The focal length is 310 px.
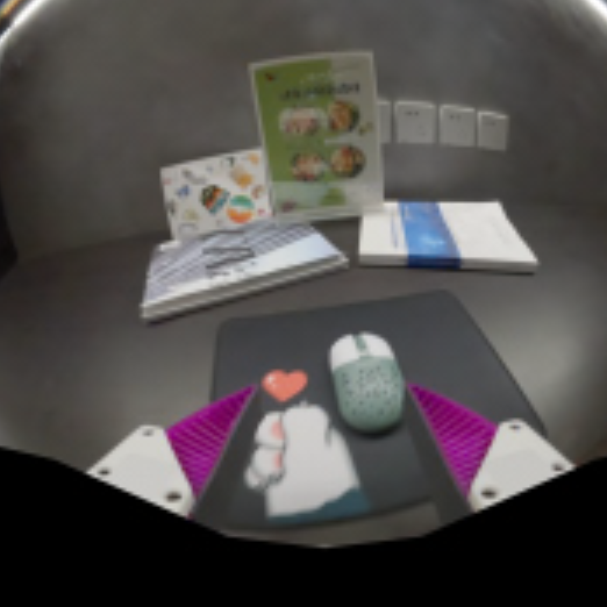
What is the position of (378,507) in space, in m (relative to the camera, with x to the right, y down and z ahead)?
(0.051, 0.152, 0.181)

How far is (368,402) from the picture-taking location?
229mm

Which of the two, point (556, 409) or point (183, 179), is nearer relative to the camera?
point (556, 409)

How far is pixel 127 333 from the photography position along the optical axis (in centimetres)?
36.6

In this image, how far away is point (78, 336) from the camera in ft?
1.183

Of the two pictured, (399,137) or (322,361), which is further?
(399,137)

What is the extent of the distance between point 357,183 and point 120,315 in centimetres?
46.6

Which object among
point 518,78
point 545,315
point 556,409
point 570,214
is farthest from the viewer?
point 570,214

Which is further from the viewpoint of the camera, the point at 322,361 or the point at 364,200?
the point at 364,200

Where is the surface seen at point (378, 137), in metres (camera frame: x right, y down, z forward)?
(0.131, -0.292, 0.473)

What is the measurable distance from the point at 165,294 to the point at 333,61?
0.459m

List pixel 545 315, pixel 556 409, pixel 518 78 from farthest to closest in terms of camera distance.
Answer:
1. pixel 518 78
2. pixel 545 315
3. pixel 556 409

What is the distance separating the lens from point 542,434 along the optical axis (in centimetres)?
19.1

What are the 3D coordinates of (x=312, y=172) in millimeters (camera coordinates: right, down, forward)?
(14, -235, 516)

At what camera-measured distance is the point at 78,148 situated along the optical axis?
0.500m

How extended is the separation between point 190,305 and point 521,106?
2.664 feet

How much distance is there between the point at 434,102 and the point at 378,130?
0.175 meters

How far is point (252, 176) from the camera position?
564mm

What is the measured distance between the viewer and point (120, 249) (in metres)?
0.594

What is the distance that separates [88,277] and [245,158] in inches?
15.90

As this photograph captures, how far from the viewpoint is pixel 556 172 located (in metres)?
0.552

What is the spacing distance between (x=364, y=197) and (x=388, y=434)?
0.444 m

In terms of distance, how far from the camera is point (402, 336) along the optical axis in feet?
1.055
